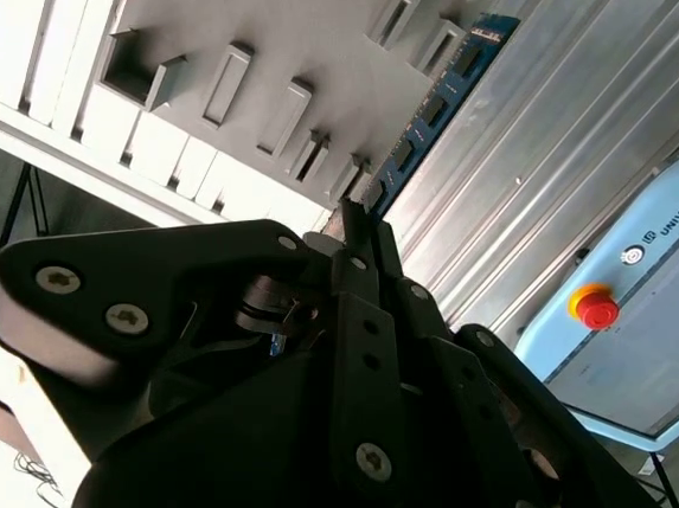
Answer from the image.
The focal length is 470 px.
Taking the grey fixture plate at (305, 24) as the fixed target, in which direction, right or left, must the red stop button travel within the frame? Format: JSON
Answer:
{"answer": "left"}
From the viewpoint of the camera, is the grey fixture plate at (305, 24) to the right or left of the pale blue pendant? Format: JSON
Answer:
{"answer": "left"}
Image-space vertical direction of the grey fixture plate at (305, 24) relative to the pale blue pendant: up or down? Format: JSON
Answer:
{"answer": "up"}
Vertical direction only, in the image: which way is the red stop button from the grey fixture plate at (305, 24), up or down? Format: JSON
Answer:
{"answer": "down"}
